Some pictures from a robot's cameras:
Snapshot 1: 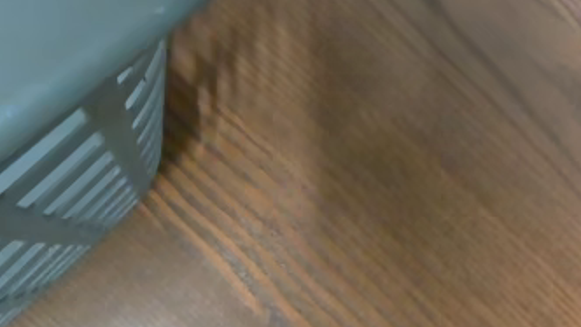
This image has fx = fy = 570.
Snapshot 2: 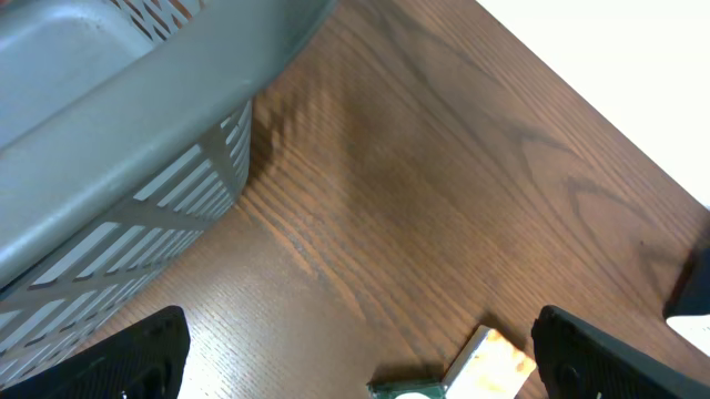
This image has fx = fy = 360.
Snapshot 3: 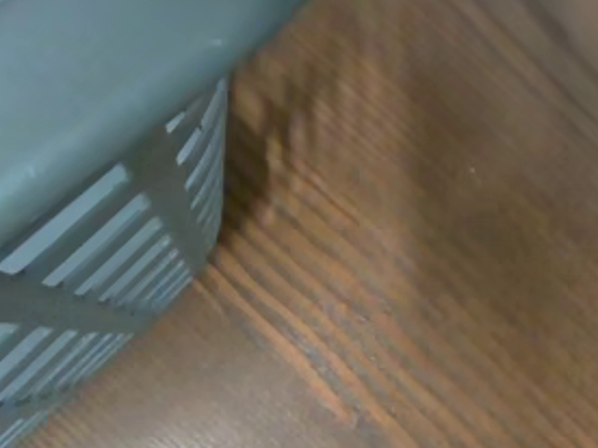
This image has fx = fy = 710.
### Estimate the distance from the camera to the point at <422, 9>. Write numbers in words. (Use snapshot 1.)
thirty-eight centimetres

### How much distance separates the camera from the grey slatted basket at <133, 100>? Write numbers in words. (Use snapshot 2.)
eight centimetres

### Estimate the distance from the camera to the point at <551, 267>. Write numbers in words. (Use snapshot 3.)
thirty-four centimetres

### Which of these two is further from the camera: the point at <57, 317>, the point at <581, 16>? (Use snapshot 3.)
the point at <581, 16>

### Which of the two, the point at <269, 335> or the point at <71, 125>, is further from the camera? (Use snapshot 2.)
the point at <269, 335>

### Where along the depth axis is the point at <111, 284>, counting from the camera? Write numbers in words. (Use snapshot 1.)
thirty-two centimetres

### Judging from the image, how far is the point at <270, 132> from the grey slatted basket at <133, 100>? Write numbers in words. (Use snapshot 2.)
twenty-seven centimetres

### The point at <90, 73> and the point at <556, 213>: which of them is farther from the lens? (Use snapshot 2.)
the point at <556, 213>

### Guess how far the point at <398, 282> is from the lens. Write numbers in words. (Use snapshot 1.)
thirty-four centimetres

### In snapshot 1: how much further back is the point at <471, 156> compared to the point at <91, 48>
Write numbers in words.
twenty-seven centimetres

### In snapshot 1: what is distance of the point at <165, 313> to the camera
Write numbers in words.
thirty-two centimetres

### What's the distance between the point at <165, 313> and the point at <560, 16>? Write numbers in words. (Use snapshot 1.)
thirty-three centimetres

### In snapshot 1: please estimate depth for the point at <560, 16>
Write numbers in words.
thirty-nine centimetres

